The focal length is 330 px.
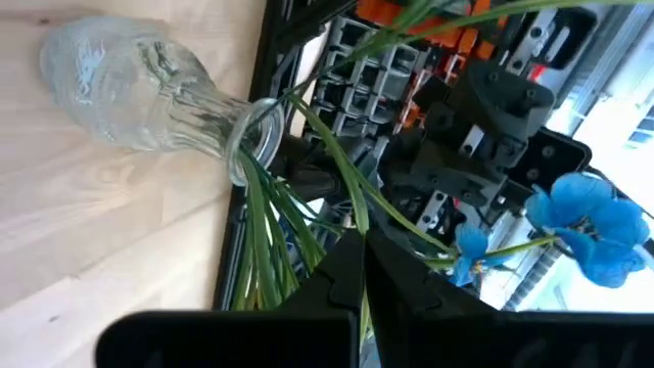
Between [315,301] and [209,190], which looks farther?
[209,190]

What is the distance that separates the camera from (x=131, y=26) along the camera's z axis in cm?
16.0

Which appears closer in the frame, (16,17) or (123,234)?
(16,17)

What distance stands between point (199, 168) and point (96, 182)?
2.96 inches

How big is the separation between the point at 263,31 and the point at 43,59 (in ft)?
0.45

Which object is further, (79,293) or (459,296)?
(79,293)

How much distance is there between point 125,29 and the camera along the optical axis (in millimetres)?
157

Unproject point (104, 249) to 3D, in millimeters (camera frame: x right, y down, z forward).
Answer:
(-146, 42, 215)

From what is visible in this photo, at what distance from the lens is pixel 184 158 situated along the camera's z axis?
0.23 metres

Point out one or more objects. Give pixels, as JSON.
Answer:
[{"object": "blossom", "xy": [587, 227]}]

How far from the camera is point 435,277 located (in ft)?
0.23

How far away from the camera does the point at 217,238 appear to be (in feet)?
1.06

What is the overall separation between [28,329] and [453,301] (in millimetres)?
251

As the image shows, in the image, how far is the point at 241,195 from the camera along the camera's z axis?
1.033ft

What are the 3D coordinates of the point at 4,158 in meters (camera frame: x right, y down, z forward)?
(-0.143, -0.012, 0.145)

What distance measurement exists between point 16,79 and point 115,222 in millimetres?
102

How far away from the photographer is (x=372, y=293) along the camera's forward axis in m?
0.09

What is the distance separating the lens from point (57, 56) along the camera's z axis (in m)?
0.14
